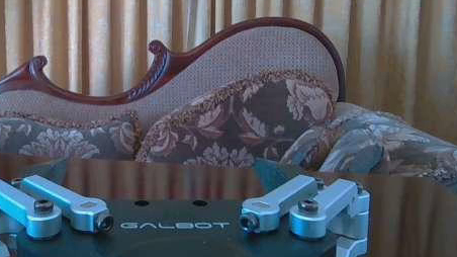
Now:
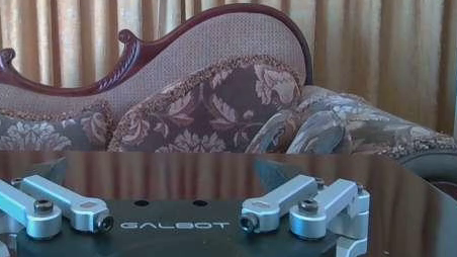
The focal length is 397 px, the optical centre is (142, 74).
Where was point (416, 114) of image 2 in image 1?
[455, 136]
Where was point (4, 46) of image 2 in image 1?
[35, 53]
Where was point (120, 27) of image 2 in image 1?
[150, 38]
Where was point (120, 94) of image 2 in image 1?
[149, 104]
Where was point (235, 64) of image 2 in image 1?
[266, 78]
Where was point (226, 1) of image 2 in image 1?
[258, 15]
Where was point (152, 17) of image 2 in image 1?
[182, 29]
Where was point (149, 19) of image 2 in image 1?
[179, 31]
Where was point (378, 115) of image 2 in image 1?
[417, 136]
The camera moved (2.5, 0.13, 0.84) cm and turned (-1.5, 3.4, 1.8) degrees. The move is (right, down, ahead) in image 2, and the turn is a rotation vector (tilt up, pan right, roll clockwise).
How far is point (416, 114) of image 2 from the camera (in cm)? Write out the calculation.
Same point in image 1: (455, 136)
Lens distortion: small
Corrected for the turn = (455, 136) rotated by (1.5, -3.4, -1.8) degrees = (419, 114)
Parallax in x = 419 − 416 = 3 px, too small to triangulate
Estimated depth ≈ 226.8 cm
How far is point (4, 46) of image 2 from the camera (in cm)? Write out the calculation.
Same point in image 1: (35, 53)
Lens distortion: small
Corrected for the turn = (35, 53) rotated by (1.5, -3.4, -1.8) degrees = (8, 46)
Parallax in x = 8 − 4 = 4 px, too small to triangulate
Estimated depth ≈ 239.8 cm
